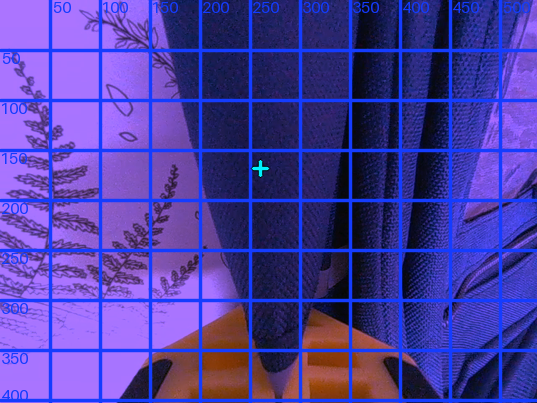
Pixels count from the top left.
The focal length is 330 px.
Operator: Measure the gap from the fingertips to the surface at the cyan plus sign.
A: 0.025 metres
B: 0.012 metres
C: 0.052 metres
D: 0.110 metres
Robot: C
